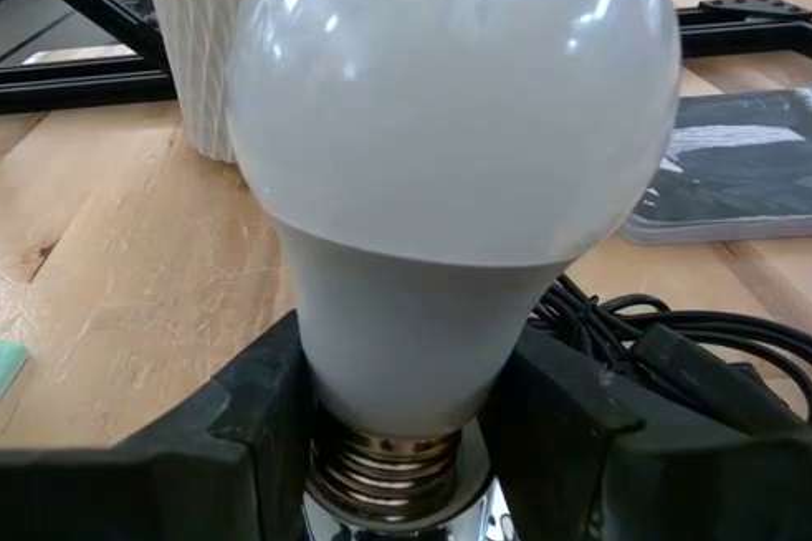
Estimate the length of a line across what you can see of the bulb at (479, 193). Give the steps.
True size ≈ 4.3 cm
Edge pixels: (255, 193), (640, 193)
Size in the image = 640 - 255 = 385 px
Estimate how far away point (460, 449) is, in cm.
9.6
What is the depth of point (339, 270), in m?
0.061
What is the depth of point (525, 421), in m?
0.078
